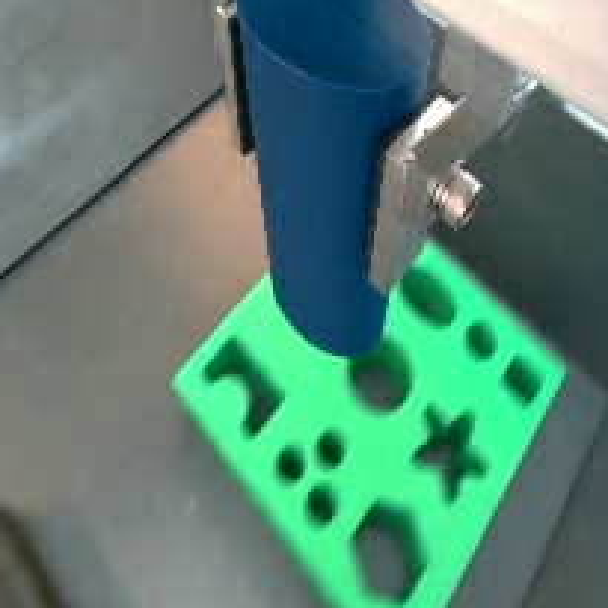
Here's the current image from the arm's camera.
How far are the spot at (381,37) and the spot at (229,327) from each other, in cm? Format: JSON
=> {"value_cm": 29.7}
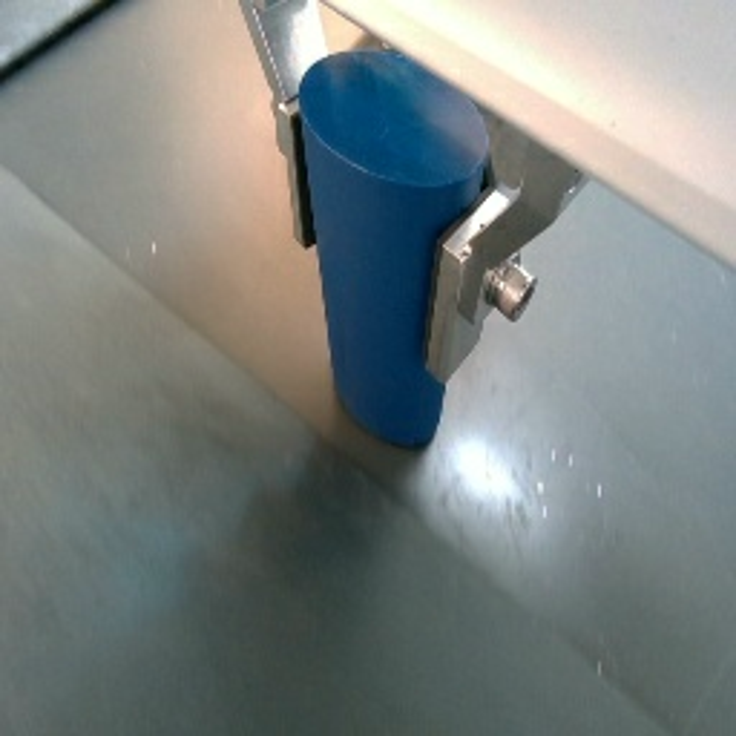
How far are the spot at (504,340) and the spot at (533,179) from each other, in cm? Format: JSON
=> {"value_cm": 12.3}
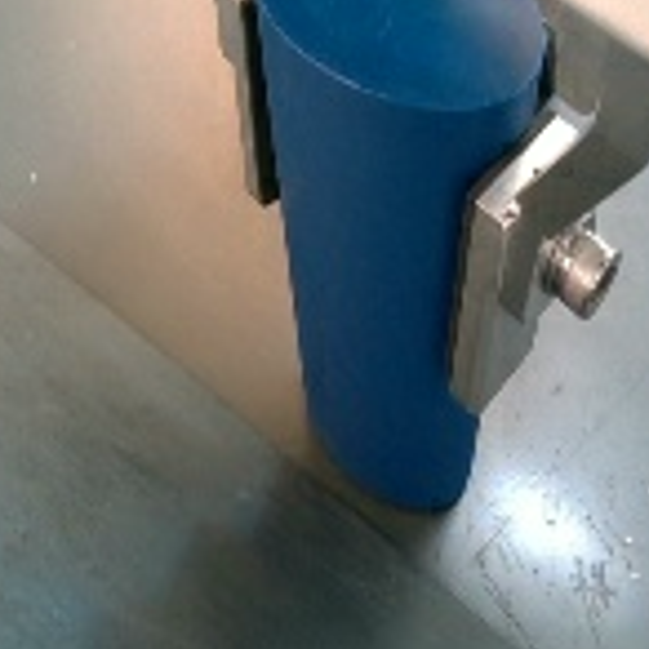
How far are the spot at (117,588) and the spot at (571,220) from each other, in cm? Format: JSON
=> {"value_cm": 8.8}
